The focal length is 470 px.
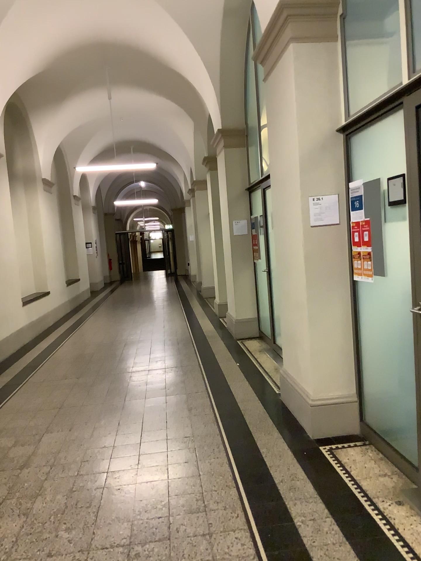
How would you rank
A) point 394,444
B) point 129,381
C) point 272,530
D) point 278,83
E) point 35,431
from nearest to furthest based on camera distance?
point 272,530 < point 394,444 < point 278,83 < point 35,431 < point 129,381

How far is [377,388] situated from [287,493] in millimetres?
1213

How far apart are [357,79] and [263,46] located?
2.40 ft

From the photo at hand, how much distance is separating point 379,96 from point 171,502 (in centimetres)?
260

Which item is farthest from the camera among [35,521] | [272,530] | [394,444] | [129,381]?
[129,381]

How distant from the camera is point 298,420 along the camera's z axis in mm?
3594

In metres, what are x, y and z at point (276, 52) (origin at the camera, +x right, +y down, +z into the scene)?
(0.47, -1.57, 3.30)

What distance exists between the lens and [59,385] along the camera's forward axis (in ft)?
16.2

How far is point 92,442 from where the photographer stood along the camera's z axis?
138 inches

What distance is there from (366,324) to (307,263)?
649 millimetres

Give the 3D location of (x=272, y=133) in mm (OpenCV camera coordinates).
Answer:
(487, -1100, 3637)

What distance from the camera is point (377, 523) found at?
2.31 m

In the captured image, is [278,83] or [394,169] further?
[278,83]

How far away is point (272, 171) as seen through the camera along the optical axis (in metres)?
3.78

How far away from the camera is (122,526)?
245 centimetres

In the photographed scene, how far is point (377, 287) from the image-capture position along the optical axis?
3.13 meters

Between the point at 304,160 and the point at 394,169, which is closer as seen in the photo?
the point at 394,169

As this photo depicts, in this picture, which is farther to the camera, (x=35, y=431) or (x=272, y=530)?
(x=35, y=431)

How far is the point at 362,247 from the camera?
3.23 meters

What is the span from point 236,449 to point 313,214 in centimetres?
173

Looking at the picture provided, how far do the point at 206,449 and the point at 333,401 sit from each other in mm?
982

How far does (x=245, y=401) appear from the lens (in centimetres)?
415

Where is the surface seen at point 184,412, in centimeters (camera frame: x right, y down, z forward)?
(-22, 118, 399)
